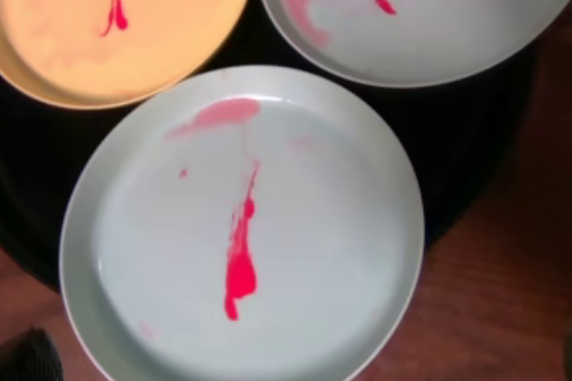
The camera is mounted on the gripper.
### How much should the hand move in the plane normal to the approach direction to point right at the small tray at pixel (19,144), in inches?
7 in left and 2 in down

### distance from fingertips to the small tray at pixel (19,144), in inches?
11 in

